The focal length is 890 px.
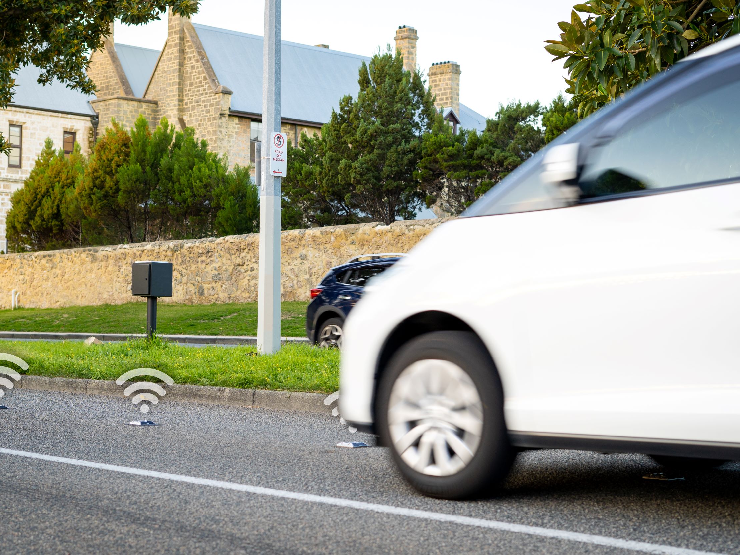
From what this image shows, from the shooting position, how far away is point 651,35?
7164 millimetres

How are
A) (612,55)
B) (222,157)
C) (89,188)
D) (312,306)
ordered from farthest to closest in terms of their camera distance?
1. (222,157)
2. (89,188)
3. (312,306)
4. (612,55)

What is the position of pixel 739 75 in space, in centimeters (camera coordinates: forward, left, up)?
(379, -156, 85)

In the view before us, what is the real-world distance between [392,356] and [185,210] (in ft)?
89.0

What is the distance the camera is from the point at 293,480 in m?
5.07

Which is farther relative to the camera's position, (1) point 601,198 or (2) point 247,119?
(2) point 247,119

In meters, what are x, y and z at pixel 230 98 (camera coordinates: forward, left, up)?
(39.77, 6.23, 7.98)

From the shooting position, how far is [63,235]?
33.9 meters

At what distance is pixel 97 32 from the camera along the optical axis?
15.8 meters

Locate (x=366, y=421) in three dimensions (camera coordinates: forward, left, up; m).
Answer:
(4.67, 0.02, -0.75)

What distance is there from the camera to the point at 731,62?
3826 millimetres

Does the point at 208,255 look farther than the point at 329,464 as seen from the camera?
Yes

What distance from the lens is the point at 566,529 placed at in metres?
3.90

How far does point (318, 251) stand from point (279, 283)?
11851 millimetres

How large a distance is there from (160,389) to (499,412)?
5.90 metres

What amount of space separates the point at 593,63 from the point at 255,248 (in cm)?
1722

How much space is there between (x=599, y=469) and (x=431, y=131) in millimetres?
26952

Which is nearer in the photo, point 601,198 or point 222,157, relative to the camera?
point 601,198

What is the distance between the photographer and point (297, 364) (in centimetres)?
961

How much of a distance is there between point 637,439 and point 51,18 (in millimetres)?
14325

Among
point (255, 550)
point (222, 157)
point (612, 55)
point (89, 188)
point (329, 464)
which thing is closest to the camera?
point (255, 550)

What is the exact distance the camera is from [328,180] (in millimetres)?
30500

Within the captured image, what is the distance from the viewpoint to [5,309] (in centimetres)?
3044
